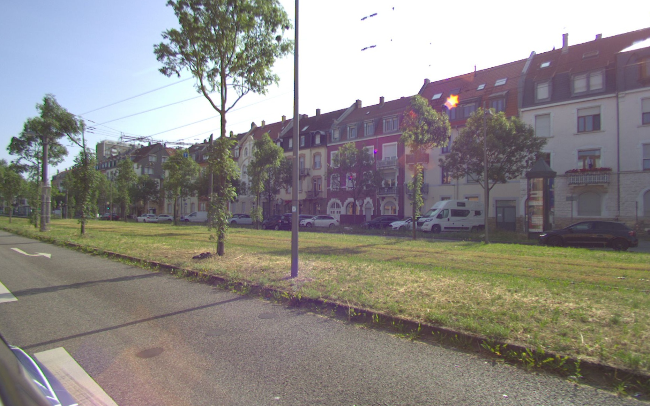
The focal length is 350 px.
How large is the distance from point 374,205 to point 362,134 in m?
9.23

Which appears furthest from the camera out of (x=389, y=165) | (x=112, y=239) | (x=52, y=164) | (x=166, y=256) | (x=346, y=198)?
(x=346, y=198)

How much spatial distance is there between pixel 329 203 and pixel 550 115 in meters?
26.9

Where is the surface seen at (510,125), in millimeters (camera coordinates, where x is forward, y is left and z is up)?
(25044, -13259, 5350)

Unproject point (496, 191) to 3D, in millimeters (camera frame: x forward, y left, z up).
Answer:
(34382, -16796, 1095)

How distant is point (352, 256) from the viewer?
10.0 m

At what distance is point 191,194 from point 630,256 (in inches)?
2385

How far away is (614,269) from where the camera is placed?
8344 mm

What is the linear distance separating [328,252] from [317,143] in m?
40.1

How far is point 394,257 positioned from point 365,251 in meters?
2.15

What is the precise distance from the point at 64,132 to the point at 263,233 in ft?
37.9

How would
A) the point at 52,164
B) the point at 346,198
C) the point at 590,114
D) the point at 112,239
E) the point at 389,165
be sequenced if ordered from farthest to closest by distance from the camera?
the point at 346,198, the point at 389,165, the point at 590,114, the point at 52,164, the point at 112,239

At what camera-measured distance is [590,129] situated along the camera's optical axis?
29758mm

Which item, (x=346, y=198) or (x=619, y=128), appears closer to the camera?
(x=619, y=128)

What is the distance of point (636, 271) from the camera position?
797 cm

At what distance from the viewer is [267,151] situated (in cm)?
2521

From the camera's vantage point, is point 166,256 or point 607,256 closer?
point 166,256

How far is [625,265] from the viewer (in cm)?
894

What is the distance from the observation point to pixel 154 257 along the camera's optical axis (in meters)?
9.27

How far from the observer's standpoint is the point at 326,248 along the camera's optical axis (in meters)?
12.8

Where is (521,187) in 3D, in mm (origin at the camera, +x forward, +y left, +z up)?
(32997, -18435, 1426)

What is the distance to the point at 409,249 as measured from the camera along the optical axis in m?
12.7

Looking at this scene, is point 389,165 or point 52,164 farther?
point 389,165
